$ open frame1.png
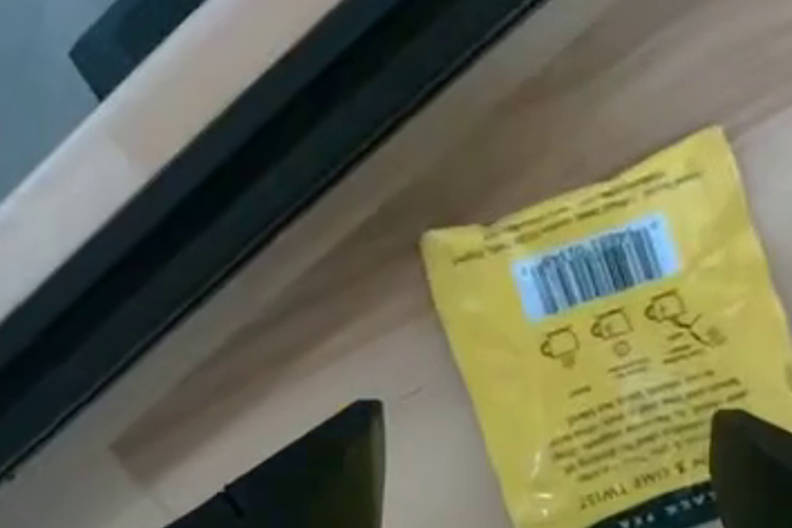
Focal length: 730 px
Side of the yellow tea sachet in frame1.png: right.
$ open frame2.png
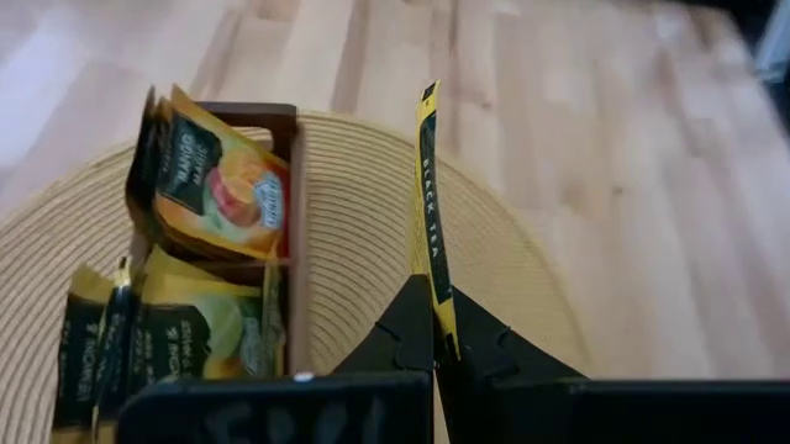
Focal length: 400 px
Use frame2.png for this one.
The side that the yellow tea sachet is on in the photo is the left.
